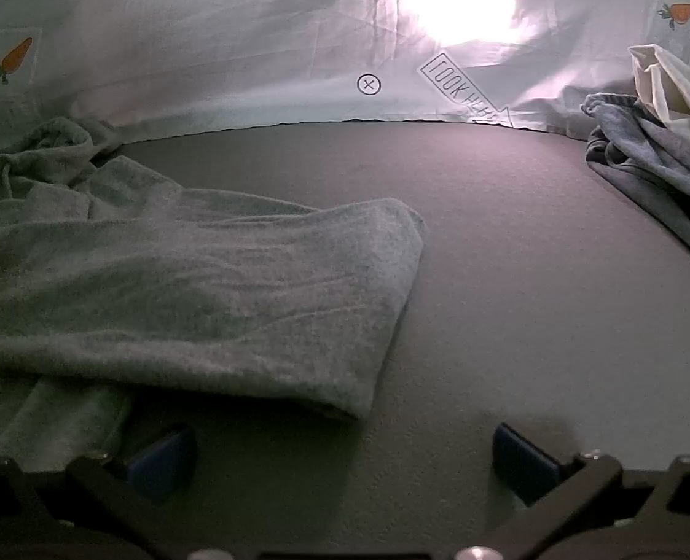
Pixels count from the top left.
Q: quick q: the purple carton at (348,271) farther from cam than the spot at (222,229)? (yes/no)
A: purple carton not found
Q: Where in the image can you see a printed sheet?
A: (154,14)
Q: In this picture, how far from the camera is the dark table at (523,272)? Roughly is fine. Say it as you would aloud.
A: two hundred thirty-four millimetres
